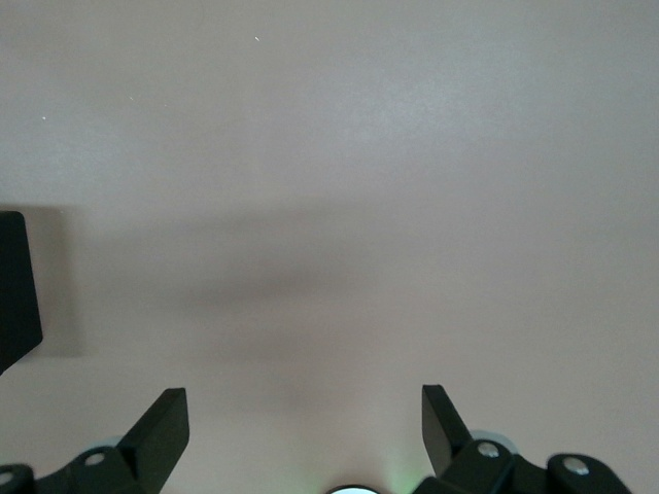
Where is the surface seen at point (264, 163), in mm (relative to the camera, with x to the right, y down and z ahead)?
(-99, -124, 580)

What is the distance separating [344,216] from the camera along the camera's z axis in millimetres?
595

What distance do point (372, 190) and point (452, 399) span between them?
37.3cm

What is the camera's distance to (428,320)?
62.9cm

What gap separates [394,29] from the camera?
0.532 metres

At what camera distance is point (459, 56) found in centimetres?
53.7

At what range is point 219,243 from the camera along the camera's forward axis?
2.004 ft

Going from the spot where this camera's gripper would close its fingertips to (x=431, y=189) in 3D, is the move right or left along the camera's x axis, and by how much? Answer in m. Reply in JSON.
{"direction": "right", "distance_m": 0.156}

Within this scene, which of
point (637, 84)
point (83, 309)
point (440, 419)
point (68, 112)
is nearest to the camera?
point (440, 419)

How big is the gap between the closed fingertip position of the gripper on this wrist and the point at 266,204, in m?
0.456

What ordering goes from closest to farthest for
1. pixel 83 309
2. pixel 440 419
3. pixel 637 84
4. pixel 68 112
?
pixel 440 419, pixel 637 84, pixel 68 112, pixel 83 309

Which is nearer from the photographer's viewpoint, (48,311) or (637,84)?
(637,84)

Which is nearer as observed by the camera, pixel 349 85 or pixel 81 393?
pixel 349 85

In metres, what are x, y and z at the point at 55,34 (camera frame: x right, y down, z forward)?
(-0.385, -0.298, 0.549)

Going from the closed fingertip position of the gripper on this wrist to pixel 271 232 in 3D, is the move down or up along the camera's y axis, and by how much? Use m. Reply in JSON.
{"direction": "up", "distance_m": 0.085}

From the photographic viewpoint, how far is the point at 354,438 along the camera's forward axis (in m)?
0.686

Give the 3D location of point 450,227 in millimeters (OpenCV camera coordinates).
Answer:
(176, -31, 593)

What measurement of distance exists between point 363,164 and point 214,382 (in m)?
0.435

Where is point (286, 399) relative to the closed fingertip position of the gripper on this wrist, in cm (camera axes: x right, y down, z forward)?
(-6.6, 19.6, 50.8)

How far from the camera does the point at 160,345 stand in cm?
65.7

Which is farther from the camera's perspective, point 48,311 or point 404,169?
point 48,311

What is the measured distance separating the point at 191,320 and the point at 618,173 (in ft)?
2.234

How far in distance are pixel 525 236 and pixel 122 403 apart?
0.722 metres

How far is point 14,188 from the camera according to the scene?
0.603 meters

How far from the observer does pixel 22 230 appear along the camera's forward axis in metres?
0.605

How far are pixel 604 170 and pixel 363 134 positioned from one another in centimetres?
34.8

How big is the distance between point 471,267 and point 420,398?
23.9 centimetres
